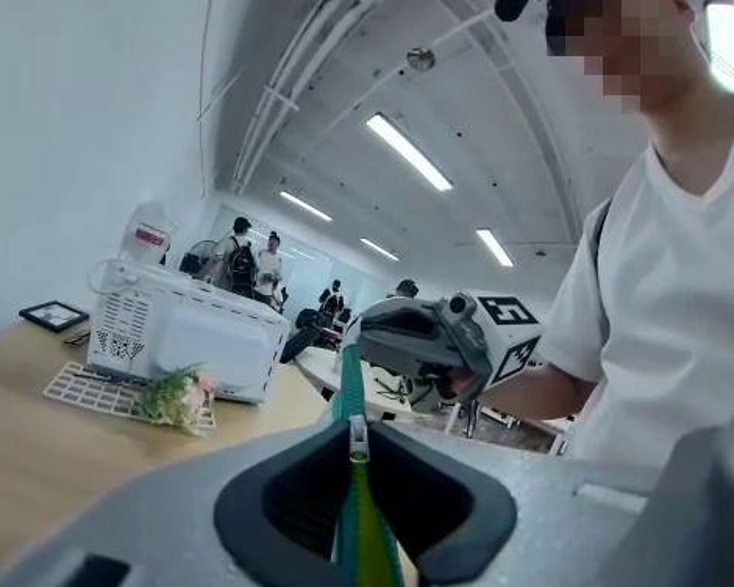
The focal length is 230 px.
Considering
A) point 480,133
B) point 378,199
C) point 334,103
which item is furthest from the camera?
point 378,199

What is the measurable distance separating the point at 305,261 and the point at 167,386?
5.32 metres

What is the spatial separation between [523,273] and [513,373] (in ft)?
17.42

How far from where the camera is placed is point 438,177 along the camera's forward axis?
8.220 feet

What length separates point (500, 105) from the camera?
202.2 centimetres

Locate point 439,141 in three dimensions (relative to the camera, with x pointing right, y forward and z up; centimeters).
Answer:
(101.6, 294.2, 213.2)

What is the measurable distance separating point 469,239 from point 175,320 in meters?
5.72

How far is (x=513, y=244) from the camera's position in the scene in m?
4.42

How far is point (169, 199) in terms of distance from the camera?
1828 millimetres

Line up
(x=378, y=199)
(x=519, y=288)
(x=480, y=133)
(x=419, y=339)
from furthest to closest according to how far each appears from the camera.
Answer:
(x=378, y=199) → (x=519, y=288) → (x=480, y=133) → (x=419, y=339)

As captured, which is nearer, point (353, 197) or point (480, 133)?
point (480, 133)

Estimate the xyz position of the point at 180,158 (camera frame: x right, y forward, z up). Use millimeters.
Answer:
(-1601, 1574, 1203)

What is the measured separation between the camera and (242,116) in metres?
2.73

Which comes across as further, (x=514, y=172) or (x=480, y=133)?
(x=514, y=172)

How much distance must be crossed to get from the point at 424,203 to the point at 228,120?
369.2 cm

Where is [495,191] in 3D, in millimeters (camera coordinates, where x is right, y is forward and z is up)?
(2070, 3415, 1662)

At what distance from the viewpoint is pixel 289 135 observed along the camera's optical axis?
12.484 ft

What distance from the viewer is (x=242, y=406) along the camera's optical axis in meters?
0.54

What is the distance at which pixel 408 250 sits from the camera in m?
6.23

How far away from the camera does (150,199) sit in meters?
1.35

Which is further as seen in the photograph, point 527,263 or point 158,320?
point 527,263

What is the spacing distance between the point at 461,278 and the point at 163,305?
216.62 inches

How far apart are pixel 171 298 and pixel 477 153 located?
3.69 m
